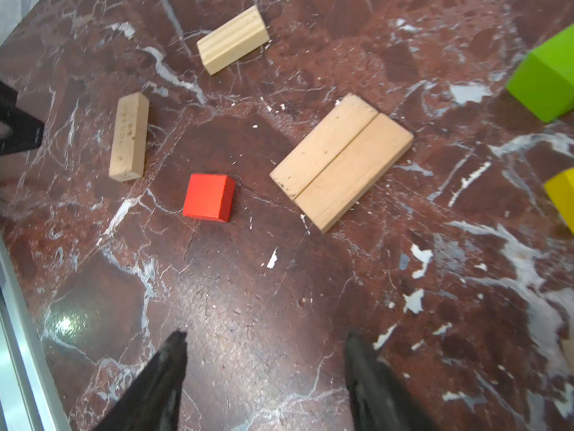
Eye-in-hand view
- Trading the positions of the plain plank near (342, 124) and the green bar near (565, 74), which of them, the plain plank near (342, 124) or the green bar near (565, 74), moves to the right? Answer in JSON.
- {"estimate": "the plain plank"}
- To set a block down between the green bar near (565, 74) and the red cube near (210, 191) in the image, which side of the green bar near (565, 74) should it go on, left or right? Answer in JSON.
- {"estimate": "left"}
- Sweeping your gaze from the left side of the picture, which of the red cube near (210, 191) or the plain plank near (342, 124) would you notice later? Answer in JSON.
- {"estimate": "the plain plank"}
